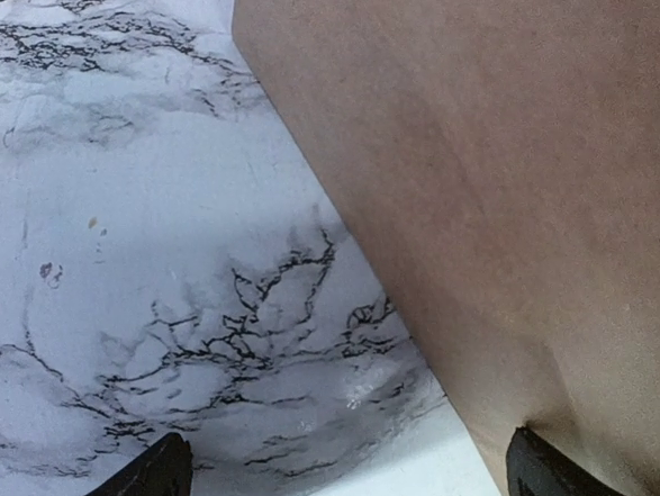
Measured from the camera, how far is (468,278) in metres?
0.081

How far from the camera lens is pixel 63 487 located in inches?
3.21

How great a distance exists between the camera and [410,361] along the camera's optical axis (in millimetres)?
120

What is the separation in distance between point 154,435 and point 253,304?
5.0 centimetres

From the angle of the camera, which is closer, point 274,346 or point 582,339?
point 582,339

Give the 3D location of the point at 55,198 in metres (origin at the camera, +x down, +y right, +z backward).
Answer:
(-0.014, -0.077, -0.087)

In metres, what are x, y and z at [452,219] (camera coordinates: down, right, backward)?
(-0.006, 0.025, -0.076)

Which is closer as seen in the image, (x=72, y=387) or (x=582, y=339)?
(x=582, y=339)

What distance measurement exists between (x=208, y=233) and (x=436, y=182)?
0.062 meters

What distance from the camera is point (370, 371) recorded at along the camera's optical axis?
115mm

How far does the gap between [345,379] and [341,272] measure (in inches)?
1.30

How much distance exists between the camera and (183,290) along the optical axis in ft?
0.323

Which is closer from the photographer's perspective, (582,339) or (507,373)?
(582,339)

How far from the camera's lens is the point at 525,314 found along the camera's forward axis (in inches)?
2.79

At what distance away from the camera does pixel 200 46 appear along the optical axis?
10.1cm

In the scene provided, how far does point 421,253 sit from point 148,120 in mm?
83

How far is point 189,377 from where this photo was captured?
0.098 metres

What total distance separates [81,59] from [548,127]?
0.122 meters

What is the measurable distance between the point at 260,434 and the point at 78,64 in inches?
4.92

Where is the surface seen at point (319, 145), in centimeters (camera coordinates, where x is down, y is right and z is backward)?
(-2.8, -0.3, -10.1)

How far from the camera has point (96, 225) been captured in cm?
9.1
